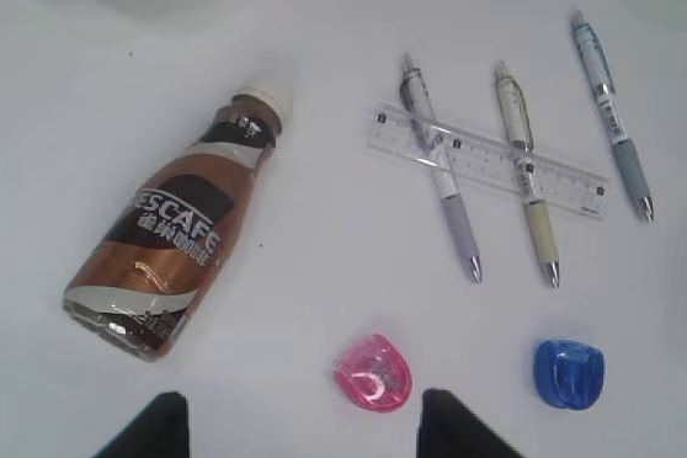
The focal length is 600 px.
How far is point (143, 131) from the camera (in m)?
0.349
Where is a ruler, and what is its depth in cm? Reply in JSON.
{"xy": [483, 156], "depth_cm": 38.1}
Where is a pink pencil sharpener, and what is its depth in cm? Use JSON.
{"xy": [373, 374], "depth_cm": 33.9}
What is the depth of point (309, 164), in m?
0.365
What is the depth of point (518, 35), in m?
0.405
